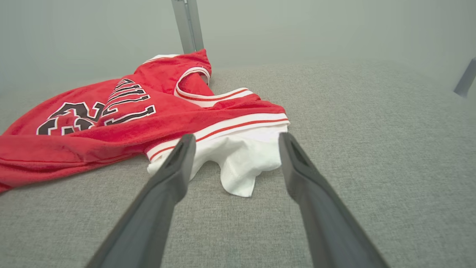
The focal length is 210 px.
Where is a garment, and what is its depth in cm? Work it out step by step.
Position in the image: (127, 115)
Endpoints: (5, 131), (289, 121)
Apparent size = sqrt((289 - 5)^2 + (131 - 121)^2) = 284 px
Real size ≈ 35.9 cm
Depth = focal length * real size / apparent size = 210 * 35.9 / 284 = 26.5 cm
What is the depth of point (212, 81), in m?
0.371
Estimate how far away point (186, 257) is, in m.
0.155
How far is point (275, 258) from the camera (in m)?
0.149
